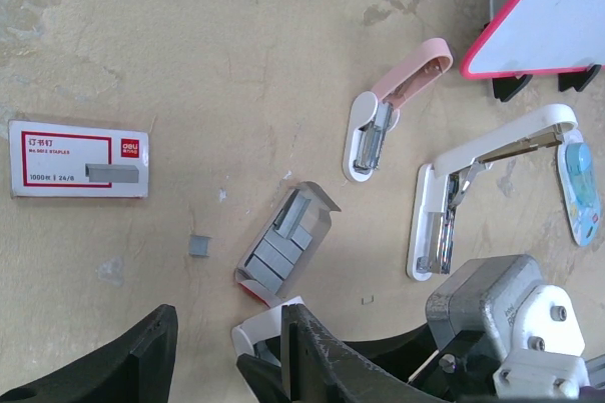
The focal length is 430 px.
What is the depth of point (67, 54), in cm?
22.7
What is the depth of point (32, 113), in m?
0.22
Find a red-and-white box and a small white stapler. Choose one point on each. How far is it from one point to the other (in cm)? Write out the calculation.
Red-and-white box: pixel (74, 161), depth ≈ 22.0 cm
Small white stapler: pixel (535, 132), depth ≈ 30.0 cm
Gap in the image plane ≈ 29.2 cm
Depth gap = 30.0 − 22.0 = 8.0 cm
Total distance = √(gap in the image plane² + depth gap²) = √(29.2² + 8.0²) = 30.3 cm
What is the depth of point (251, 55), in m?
0.28
